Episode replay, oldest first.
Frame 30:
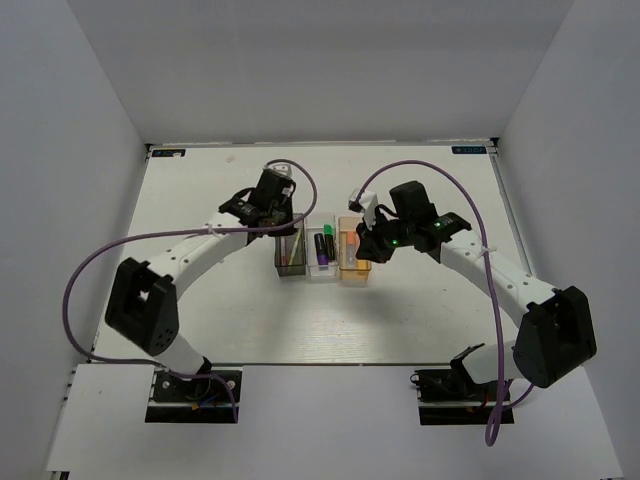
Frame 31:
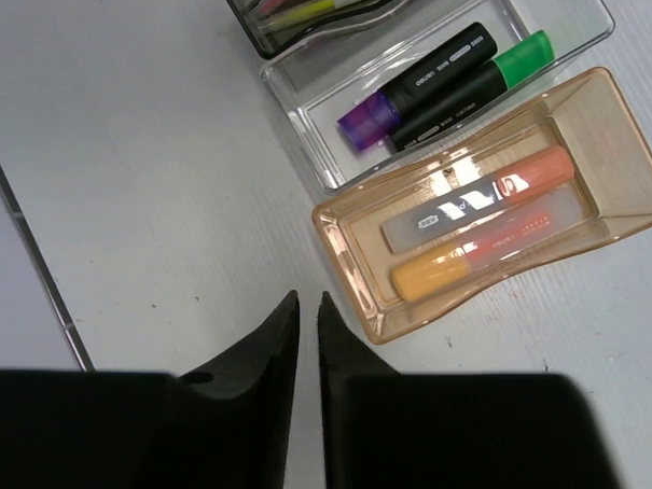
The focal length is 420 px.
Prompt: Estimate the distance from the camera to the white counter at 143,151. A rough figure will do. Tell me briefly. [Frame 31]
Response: Close to 309 millimeters.

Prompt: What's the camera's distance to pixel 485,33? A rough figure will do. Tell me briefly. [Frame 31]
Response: 255 millimeters, roughly.

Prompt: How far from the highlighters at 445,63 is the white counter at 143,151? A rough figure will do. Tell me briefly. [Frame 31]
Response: ~216 millimeters

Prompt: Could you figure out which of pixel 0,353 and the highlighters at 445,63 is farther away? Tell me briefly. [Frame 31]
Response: Pixel 0,353 is further away.

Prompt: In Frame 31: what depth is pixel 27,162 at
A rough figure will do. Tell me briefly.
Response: The camera is 326 millimeters from pixel 27,162.

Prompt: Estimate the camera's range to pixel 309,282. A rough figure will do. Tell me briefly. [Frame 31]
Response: Depth: 289 millimeters.

